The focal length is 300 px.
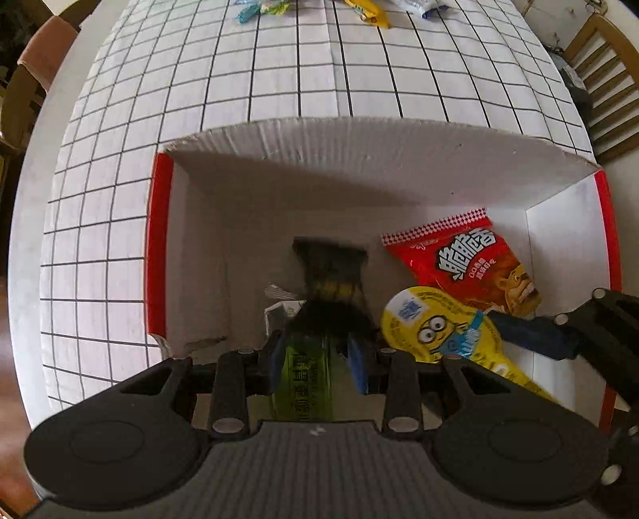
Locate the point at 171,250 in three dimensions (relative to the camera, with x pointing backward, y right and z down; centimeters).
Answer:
(-13.7, -7.2, -0.7)

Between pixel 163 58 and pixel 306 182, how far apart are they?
28.2 centimetres

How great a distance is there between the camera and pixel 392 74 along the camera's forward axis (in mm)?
253

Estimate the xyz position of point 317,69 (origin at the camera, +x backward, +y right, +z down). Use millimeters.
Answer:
(-255, 1, -198)

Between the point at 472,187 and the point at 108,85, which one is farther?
the point at 108,85

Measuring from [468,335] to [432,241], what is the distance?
8.3 cm

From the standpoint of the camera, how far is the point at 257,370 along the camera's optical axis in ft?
0.299

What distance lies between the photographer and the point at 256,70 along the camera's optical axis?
0.257 m

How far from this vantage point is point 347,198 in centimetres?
21.2

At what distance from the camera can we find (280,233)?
0.231m

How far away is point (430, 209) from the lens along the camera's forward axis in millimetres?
228

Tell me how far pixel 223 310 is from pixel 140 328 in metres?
0.089

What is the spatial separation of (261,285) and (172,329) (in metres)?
0.101

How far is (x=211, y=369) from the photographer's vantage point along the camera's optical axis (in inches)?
3.51

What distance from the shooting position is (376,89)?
251mm

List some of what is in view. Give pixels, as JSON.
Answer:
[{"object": "black snack packet", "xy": [329, 272]}]

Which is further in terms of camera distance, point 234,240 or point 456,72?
point 456,72

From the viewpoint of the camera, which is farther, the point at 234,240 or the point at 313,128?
the point at 234,240
